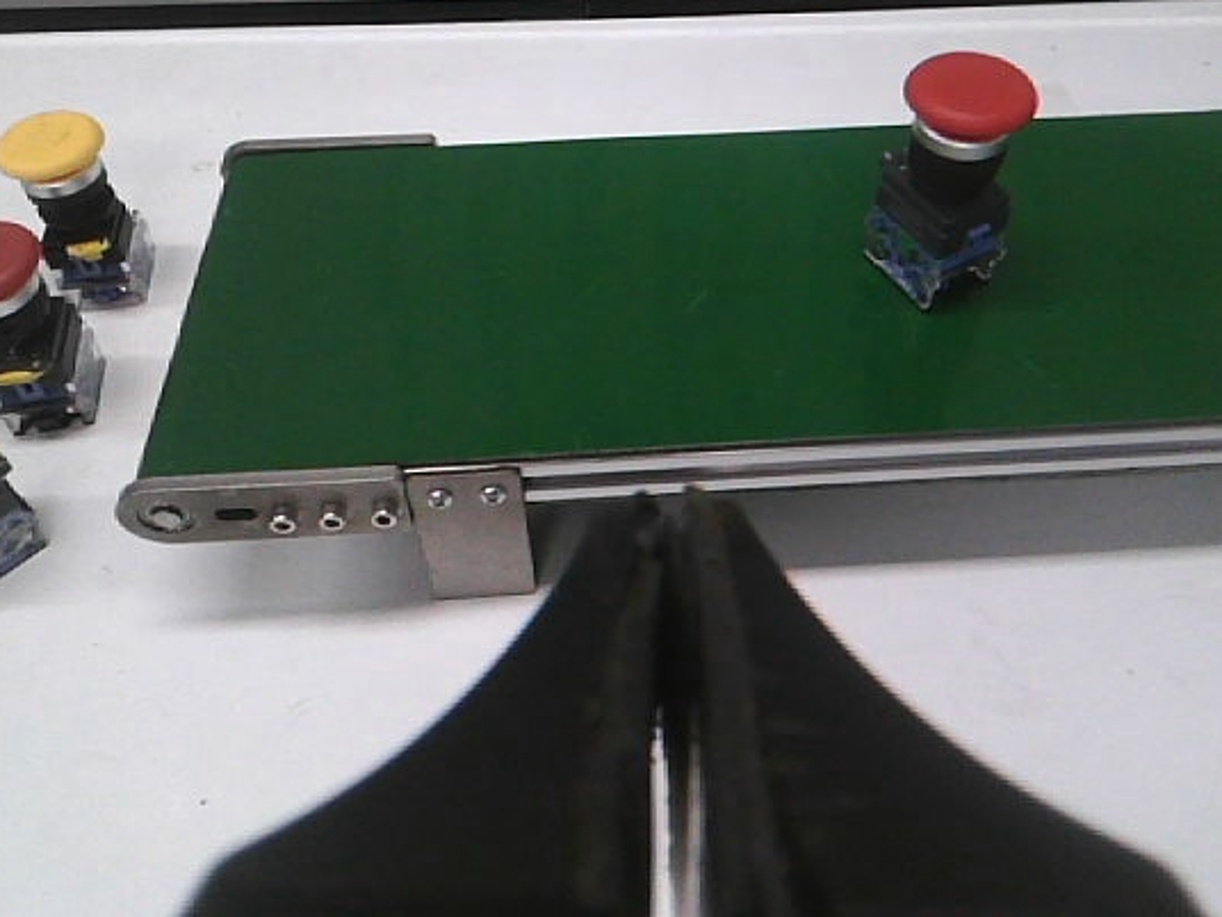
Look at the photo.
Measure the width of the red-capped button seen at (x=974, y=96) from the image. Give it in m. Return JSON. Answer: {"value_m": 0.037}
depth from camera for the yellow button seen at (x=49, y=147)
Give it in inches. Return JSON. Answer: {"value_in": 16.2}
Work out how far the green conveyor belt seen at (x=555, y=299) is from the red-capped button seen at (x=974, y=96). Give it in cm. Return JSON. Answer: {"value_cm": 14.6}
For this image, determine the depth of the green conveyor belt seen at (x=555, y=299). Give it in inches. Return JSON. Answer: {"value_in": 14.5}
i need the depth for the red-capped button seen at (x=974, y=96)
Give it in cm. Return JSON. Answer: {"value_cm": 32.3}
